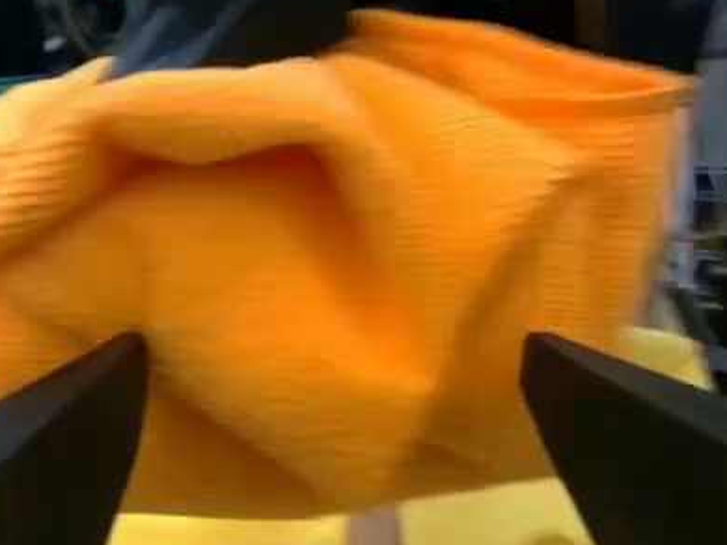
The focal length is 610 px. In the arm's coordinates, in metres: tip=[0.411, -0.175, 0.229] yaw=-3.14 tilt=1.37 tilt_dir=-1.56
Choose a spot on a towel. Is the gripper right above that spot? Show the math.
Towel: at (295, 258)
Where the gripper would land: (336, 369)
Error right in the picture ≈ -0.007 m
Error up in the picture ≈ 0.009 m
Picture right, in the arm's axes = (cos(yaw), sin(yaw)) = (cos(-3.14), sin(-3.14)) = (-1.000, -0.002)
Picture up, in the arm's axes = (-sin(yaw), cos(yaw)) = (0.002, -1.000)
Move = error right · picture right + error up · picture up = -0.007 · (-1.000, -0.002) + 0.009 · (0.002, -1.000) = (0.007, -0.009) m
Goal = tip + move = (0.411, -0.175) + (0.007, -0.009) = (0.418, -0.184) m
Distance to move = √(0.007² + (-0.009)²) = 0.011 m
Lined up (within 0.02 m)? 0.011 < 0.02, so yes
